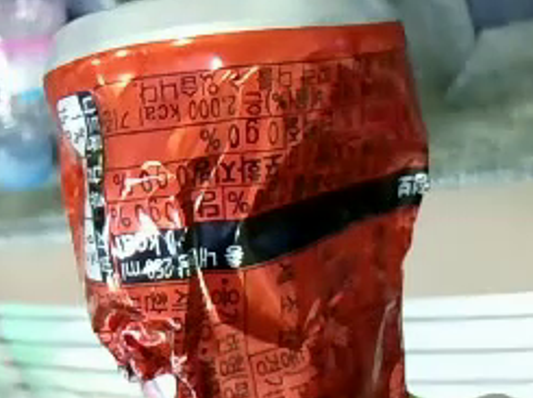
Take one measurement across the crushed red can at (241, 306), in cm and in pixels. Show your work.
Physical size ≈ 4.3 cm
Endpoints: (97, 331), (402, 280)
Apparent size = √((402 - 97)² + (331 - 280)²) = 309 px
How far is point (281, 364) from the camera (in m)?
0.101
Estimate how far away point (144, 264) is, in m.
0.098
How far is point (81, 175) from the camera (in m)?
0.101
